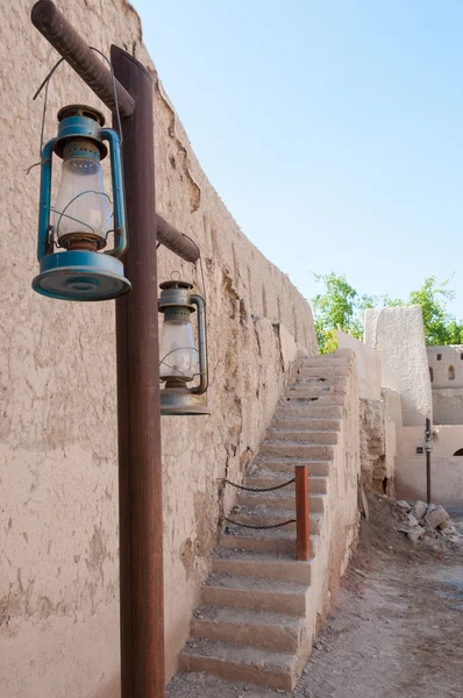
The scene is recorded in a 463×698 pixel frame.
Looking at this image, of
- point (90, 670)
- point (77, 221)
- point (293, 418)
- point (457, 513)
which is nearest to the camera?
point (77, 221)

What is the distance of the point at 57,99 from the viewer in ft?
11.2

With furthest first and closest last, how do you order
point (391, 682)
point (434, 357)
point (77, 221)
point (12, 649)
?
1. point (434, 357)
2. point (391, 682)
3. point (12, 649)
4. point (77, 221)

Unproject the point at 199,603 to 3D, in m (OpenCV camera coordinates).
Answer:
(-0.26, 2.06, 5.13)

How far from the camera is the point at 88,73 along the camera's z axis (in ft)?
5.80

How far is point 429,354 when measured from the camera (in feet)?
77.1

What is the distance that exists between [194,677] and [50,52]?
4140mm

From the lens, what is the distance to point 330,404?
804 cm

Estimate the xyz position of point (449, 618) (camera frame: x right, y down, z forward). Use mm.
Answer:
(2113, 2609, 6129)

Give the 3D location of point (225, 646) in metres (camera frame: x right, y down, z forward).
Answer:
(-0.05, 2.24, 4.77)

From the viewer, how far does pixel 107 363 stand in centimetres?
378

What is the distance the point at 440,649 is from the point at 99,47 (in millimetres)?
5274

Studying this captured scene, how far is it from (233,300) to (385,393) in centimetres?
1386

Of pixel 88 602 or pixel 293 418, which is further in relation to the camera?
pixel 293 418

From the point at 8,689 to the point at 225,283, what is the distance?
4387 mm

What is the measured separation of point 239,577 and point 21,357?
3.22 m

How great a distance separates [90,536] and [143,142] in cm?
230

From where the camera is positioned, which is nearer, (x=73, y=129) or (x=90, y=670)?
(x=73, y=129)

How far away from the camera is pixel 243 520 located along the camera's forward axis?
5961 millimetres

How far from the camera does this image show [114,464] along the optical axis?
149 inches

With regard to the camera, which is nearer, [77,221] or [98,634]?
[77,221]

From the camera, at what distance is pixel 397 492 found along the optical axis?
51.4 feet

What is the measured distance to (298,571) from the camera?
5250 millimetres
